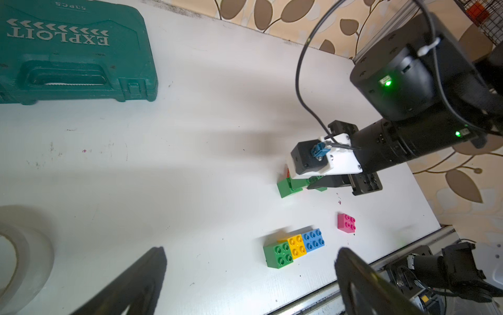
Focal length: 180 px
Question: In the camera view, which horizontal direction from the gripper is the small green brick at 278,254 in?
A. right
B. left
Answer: A

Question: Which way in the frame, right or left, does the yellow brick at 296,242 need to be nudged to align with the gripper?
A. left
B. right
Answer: A

